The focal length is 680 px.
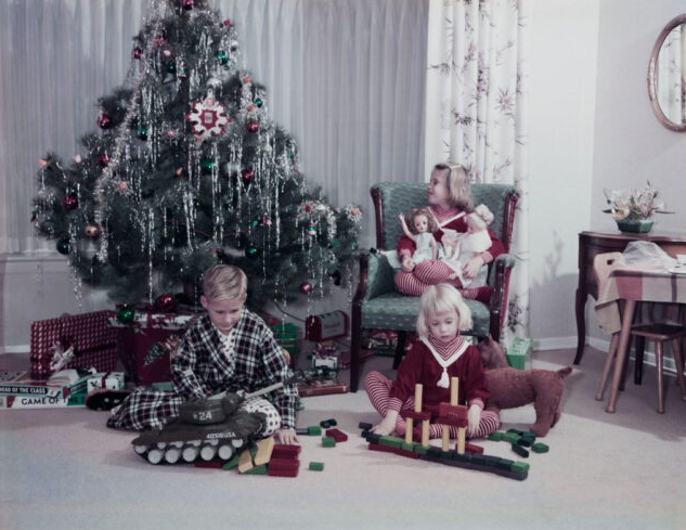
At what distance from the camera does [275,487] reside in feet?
7.66

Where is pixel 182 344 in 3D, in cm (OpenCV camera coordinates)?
(-68, 34, 289)

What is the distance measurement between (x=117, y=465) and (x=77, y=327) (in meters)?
1.49

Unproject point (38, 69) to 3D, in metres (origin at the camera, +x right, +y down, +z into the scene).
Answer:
(-1.98, -1.27, 4.42)

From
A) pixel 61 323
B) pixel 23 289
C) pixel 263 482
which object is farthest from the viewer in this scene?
pixel 23 289

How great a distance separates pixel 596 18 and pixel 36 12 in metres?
3.72

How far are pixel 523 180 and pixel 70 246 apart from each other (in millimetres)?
2779

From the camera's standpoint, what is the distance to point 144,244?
12.0ft

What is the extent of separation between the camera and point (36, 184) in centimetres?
441

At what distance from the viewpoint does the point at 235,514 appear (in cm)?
213

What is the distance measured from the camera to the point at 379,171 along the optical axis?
195 inches

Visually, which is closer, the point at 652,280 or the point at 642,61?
the point at 652,280

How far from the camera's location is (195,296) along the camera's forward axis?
387 cm

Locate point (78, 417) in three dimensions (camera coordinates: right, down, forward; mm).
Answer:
(-1208, 698, 3106)

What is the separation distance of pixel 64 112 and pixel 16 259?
1.02 m

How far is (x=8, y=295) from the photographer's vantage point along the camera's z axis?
4.40 metres

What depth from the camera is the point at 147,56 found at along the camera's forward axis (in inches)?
149

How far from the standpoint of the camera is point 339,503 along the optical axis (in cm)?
222

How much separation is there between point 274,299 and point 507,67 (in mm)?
2115

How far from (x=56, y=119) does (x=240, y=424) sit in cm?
292

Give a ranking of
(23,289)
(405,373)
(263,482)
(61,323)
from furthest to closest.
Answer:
(23,289) > (61,323) > (405,373) > (263,482)

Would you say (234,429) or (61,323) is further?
(61,323)
